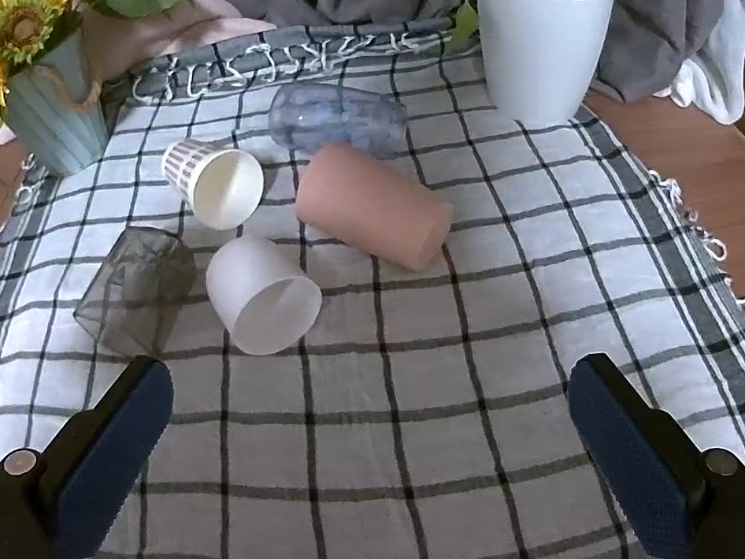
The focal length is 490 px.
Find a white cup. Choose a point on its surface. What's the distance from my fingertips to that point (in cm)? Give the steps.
Where the fingertips would meet: at (373, 353), depth ≈ 12.9 cm
White cup: at (264, 298), depth ≈ 31.2 cm
Forward = object depth - fingertip depth = 31.2 - 12.9 = 18.3 cm
Right of the fingertips ≈ -7.0 cm
Down from the fingertips ≈ 1.5 cm
Distance = √(forward² + right² + down²) = √(18.3² + (-7.0)² + 1.5²) = 19.7 cm
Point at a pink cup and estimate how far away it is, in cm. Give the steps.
Pixel: (351, 195)
Opposite edges: (354, 247), (393, 167)
Size in pixels = √((393 - 354)² + (247 - 167)²) = 89 px
Actual size ≈ 6.7 cm
Distance from the camera = focal length × actual size / size in pixels = 490 × 6.7 / 89 = 36.9 cm
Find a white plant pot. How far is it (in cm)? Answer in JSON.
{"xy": [539, 42], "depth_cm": 40.7}
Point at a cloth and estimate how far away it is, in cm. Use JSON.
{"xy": [394, 476], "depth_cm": 26.9}
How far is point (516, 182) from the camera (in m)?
0.432
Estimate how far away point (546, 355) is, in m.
0.314
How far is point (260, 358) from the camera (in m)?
0.335
